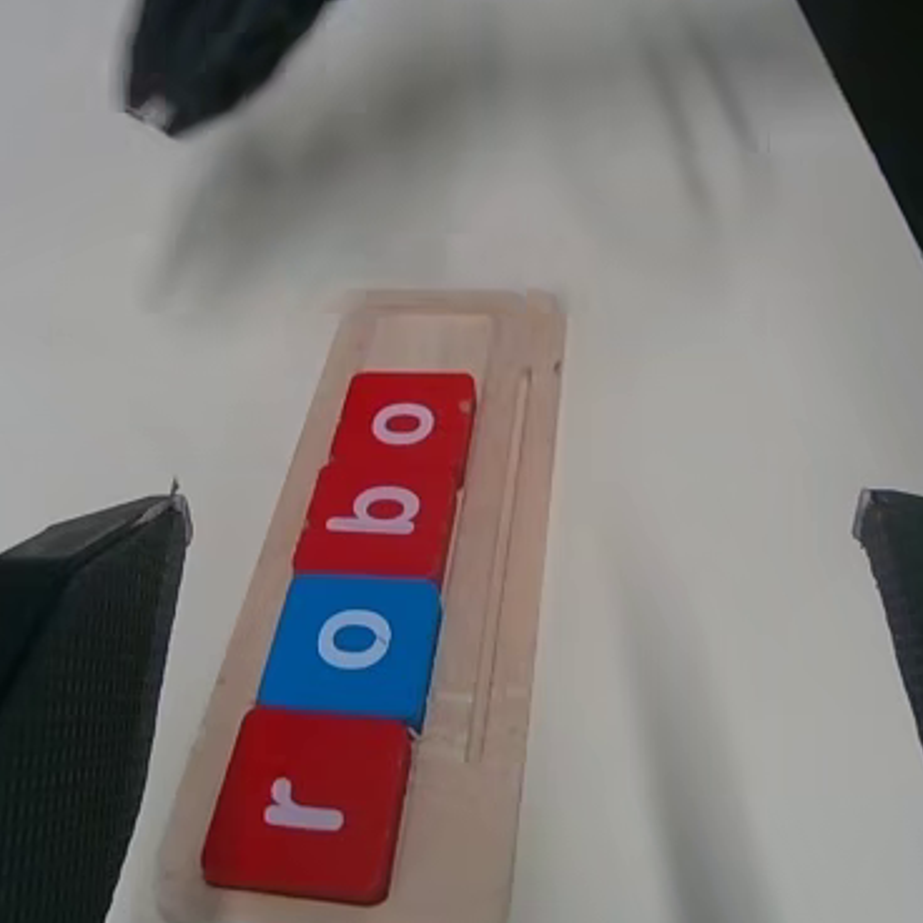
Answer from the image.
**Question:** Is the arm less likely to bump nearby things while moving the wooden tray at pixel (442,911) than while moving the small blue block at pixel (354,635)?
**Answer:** No

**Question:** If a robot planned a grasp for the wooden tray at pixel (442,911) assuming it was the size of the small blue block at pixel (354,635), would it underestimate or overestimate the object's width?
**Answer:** Underestimate

